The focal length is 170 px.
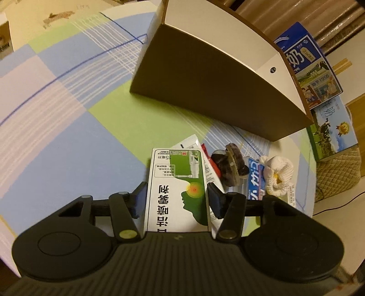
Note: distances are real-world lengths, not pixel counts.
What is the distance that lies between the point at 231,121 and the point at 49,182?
0.951 ft

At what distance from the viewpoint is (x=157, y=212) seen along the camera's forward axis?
0.12m

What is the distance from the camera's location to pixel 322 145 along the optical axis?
474 millimetres

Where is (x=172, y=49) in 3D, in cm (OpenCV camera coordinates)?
(-0.7, -10.0, 15.9)

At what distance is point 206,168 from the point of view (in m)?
0.21

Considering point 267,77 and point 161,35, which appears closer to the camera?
point 161,35

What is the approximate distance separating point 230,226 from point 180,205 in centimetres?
6.5

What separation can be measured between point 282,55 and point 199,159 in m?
0.43

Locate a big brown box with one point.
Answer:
(219, 87)

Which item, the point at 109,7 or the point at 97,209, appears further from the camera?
the point at 109,7

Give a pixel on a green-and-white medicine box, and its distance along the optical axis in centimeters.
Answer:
(176, 187), 13.5 centimeters

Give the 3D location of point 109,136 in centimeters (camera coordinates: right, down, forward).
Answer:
(-8.3, -0.9, 19.1)

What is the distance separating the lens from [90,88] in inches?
7.80

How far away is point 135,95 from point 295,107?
257 millimetres

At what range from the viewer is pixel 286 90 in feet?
1.13

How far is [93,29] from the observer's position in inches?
9.18

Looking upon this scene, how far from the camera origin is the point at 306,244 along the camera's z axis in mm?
43

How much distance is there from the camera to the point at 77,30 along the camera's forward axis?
21.5 cm
